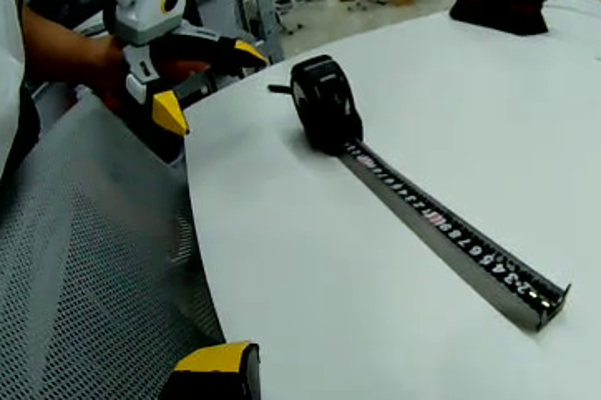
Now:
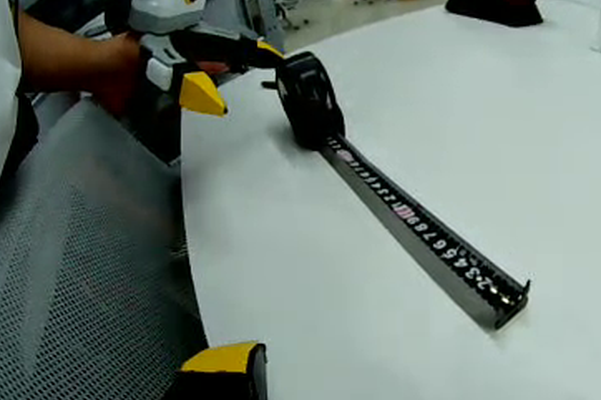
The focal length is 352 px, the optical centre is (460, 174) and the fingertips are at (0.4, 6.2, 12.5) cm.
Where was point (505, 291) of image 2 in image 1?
[545, 295]
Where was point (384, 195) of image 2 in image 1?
[412, 201]
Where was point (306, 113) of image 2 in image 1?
[325, 117]
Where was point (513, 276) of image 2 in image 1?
[552, 280]
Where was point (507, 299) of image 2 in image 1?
[547, 302]
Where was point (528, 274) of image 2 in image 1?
[567, 278]
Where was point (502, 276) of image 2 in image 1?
[541, 280]
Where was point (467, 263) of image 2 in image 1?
[504, 268]
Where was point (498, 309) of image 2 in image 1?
[541, 312]
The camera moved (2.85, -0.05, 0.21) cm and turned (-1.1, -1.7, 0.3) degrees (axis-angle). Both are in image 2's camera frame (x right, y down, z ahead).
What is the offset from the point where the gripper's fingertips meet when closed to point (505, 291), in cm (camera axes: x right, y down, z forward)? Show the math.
Same point in image 1: (545, 295)
Lens distortion: small
With the camera's turn undone = (545, 295) rotated by (1.1, 1.7, -0.3) degrees = (556, 288)
Disparity in x = 556 - 505 = 51 px
Pixels from centre = 556 - 460 = 96 px
Depth = (focal length × move right - pixels from centre × move ahead) / disparity = (352 × 2.85 - 96 × 0.21) / 51 = (1003.2 - 20.16) / 51 = 983.04 / 51 = 19.3 cm
Right of the camera ≈ 2.6 cm
Down from the camera ≈ 6.7 cm
From the fingertips = (right, down, depth) - fingertips = (2.6, 6.7, 19.3) - (0.4, 6.2, 12.5) = (2.2, 0.5, 6.8) cm
Between the fingers? no
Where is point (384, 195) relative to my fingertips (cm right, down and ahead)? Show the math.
Same point in image 1: (412, 201)
Lens distortion: small
With the camera's turn undone = (412, 201) rotated by (1.1, 1.7, -0.3) degrees = (423, 194)
Disparity in x = 423 - 384 = 39 px
Pixels from centre = 423 - 460 = -37 px
Depth = (focal length × move right - pixels from centre × move ahead) / disparity = (352 × 2.85 - (-37) × 0.21) / 39 = (1003.2 - (-7.77)) / 39 = 1010.97 / 39 = 25.9 cm
Right of the camera = (x - centre x) × depth / focal length = (384 - 460) × 25.9 / 352 = -5.6 cm
Down from the camera = (y - centre y) × depth / focal length = (195 - 174) × 25.9 / 352 = 1.5 cm
From the fingertips = (right, down, depth) - fingertips = (-5.6, 1.5, 25.9) - (0.4, 6.2, 12.5) = (-6.0, -4.7, 13.4) cm
Between the fingers? no
